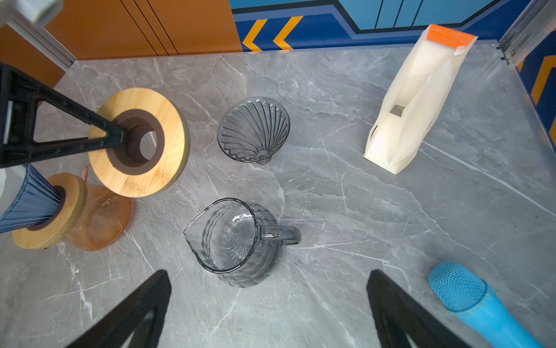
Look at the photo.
Prompt: Give me the range from the camera to the carafe at (x=232, y=238).
1: 307 millimeters
2: 148 millimeters
3: 1318 millimeters
4: 636 millimeters
Response: 1

Prompt: For this image, determine the depth of the spot at (x=387, y=13).
1: 117 millimeters
2: 218 millimeters
3: 408 millimeters
Response: 3

Prompt: Depth of the spot at (x=255, y=167) from the viewer?
1: 79 millimeters
2: 37 millimeters
3: 356 millimeters
4: 168 millimeters
Response: 3

Prompt: For this image, is the camera closer to the spot at (x=90, y=230) or not, when compared with the spot at (x=51, y=78)?
1: Yes
2: No
Response: 1

Prompt: Camera-to-spot at (x=400, y=260) range?
1: 1021 millimeters
2: 2019 millimeters
3: 516 millimeters
4: 261 millimeters
Response: 4

